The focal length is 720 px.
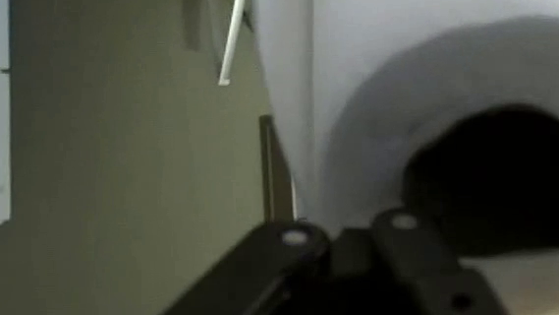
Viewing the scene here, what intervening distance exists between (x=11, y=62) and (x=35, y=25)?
6.94 inches

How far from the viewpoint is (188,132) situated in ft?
8.663

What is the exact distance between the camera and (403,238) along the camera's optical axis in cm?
12.3

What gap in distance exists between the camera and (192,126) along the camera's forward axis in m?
2.636

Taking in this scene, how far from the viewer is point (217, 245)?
8.461 ft

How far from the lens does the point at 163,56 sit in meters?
2.691

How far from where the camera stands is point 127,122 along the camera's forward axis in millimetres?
2735

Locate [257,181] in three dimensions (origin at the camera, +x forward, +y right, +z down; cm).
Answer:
(253.1, -7.0, 8.1)

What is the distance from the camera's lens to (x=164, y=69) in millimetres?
2686

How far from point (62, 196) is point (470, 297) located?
284.9 centimetres

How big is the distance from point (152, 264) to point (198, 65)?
72.8cm

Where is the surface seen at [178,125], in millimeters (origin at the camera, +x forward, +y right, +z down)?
(2655, -357, -118)

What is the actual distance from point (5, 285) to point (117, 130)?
0.737 m

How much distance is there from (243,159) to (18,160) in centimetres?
93.2

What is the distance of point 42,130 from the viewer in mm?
2867

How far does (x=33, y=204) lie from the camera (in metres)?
2.867

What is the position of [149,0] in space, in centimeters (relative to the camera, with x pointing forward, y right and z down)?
(272.2, -47.5, -58.5)
